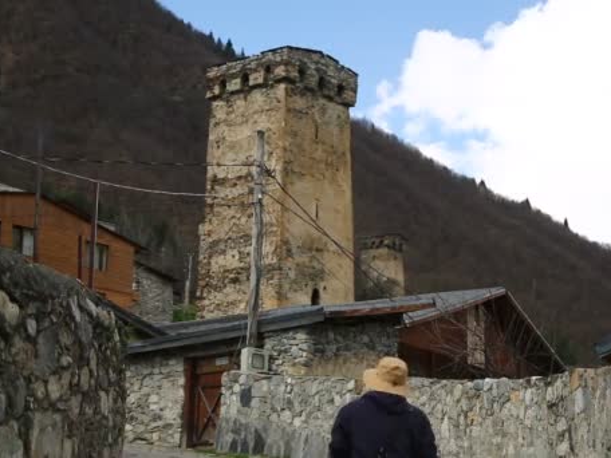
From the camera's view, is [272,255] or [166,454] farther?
[272,255]

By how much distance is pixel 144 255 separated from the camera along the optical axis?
54.0 metres

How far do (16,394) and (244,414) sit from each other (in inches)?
466

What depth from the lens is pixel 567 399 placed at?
757 cm

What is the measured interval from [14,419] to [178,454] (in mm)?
11189

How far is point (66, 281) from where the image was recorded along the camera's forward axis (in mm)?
5378

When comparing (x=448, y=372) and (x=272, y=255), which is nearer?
(x=448, y=372)

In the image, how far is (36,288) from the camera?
4.71 metres

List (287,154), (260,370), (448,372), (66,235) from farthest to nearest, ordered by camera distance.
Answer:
1. (287,154)
2. (66,235)
3. (448,372)
4. (260,370)

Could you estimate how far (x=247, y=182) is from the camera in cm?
3764

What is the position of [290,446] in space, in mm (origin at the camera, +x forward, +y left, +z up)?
(14926, 229, -3247)

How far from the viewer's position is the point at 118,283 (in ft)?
112

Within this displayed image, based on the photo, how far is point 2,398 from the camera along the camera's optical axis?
419 cm

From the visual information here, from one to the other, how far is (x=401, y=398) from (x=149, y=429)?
1525 cm

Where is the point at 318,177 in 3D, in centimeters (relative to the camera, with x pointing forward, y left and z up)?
(3766, -48, 194)

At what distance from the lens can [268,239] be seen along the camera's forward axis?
35.9m

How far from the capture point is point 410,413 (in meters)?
4.72

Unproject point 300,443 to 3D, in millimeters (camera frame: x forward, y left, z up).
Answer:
(14695, 68, -3158)

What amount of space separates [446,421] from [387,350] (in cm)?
830

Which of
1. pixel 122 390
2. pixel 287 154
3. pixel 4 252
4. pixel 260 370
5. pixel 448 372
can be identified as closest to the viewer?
pixel 4 252

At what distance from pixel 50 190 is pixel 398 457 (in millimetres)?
54625

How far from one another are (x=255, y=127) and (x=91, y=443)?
3245 cm

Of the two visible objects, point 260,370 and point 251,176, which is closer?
point 260,370
